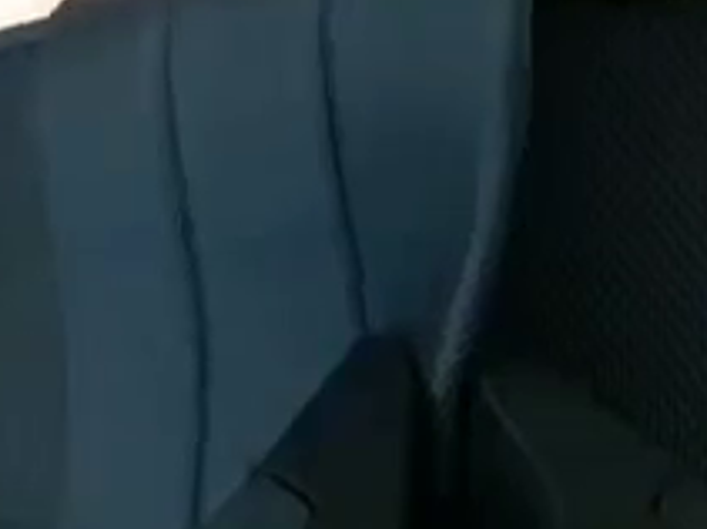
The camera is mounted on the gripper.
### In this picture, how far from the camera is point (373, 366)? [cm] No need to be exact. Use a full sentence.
Seen from the camera, point (373, 366) lies at a depth of 9 cm.

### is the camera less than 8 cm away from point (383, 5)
No

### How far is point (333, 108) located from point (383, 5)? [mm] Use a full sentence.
The segment joining point (333, 108) and point (383, 5) has a length of 12 mm.

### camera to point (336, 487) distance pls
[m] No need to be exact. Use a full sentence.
In camera coordinates, point (336, 487) has a depth of 0.07 m.

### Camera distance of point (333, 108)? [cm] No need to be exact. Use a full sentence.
The depth of point (333, 108) is 11 cm.

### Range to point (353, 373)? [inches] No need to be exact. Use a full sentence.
In this image, the depth of point (353, 373) is roughly 4 in.

